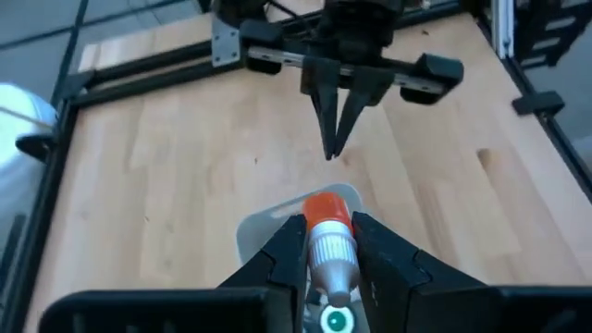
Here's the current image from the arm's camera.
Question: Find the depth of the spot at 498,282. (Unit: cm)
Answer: 31.5

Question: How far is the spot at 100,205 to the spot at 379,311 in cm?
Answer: 50.6

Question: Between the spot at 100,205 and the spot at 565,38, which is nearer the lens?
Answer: spot at 100,205

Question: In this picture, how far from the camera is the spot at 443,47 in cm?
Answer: 45.8

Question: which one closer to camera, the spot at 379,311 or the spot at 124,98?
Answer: spot at 379,311

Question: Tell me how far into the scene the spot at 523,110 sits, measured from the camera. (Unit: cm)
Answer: 38.7

